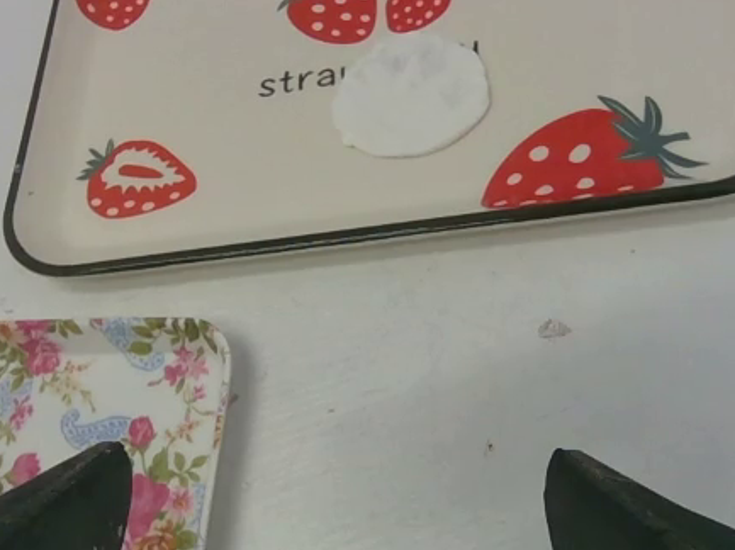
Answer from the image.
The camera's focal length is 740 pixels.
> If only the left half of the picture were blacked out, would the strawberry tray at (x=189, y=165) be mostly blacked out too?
yes
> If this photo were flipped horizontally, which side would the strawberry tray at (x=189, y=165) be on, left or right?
right
